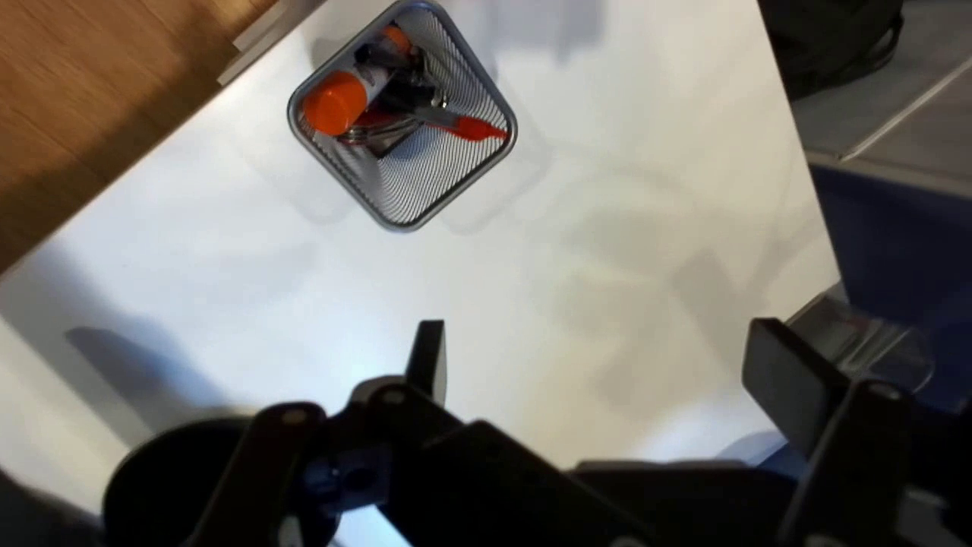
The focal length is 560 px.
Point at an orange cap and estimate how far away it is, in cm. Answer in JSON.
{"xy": [336, 103], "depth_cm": 28.8}
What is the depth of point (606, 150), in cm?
46.4
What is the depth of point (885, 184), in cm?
71.8
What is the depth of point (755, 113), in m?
0.49
